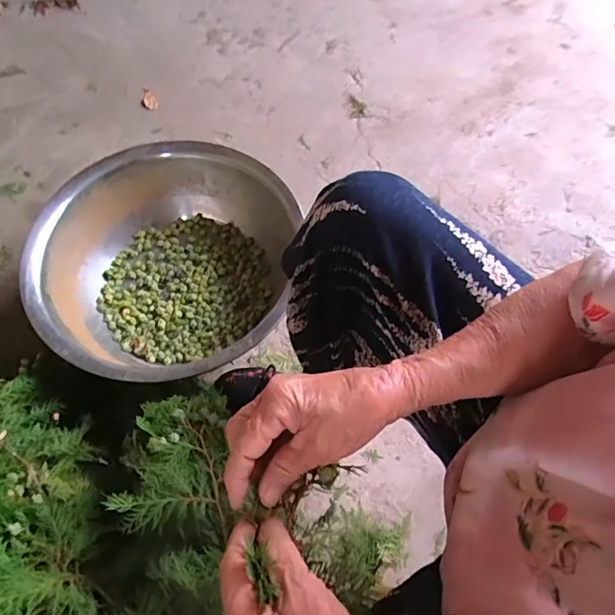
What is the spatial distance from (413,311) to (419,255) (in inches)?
2.05

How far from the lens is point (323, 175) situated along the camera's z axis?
0.970 meters

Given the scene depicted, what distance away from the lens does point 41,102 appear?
39.43 inches

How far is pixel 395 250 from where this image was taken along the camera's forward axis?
398mm

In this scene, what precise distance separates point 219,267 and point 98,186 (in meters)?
0.257

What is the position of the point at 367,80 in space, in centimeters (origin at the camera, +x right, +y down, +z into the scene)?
(15.2, -57.8, 111.8)

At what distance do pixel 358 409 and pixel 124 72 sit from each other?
1170 millimetres

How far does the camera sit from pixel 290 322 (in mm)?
566

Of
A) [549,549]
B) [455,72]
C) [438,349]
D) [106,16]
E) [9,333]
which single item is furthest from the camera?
[106,16]

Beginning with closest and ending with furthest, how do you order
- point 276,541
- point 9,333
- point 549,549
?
point 549,549
point 276,541
point 9,333

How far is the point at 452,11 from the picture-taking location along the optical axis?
125.0cm

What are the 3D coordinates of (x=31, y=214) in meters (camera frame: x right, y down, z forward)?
(-0.584, -0.197, 0.927)

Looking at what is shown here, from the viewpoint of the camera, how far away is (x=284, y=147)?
101.3cm

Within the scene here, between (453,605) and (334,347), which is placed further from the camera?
(334,347)

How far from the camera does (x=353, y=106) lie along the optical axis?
3.471 feet

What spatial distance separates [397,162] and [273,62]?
413mm

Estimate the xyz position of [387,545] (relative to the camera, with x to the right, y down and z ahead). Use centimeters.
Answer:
(12.2, 36.3, 67.0)

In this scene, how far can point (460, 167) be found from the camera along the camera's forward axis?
984mm

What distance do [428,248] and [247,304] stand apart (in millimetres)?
502

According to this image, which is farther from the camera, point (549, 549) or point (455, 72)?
point (455, 72)

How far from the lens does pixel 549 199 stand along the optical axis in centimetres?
95.4

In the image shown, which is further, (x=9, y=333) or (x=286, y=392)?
(x=9, y=333)

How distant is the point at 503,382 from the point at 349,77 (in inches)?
40.63
